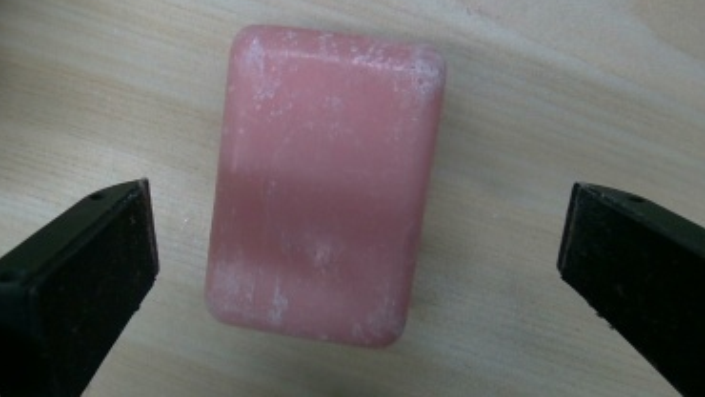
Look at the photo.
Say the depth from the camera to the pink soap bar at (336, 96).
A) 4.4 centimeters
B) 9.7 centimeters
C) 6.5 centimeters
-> B
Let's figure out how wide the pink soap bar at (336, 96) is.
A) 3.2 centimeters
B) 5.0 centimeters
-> B
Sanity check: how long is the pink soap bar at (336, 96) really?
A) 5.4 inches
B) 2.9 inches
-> B
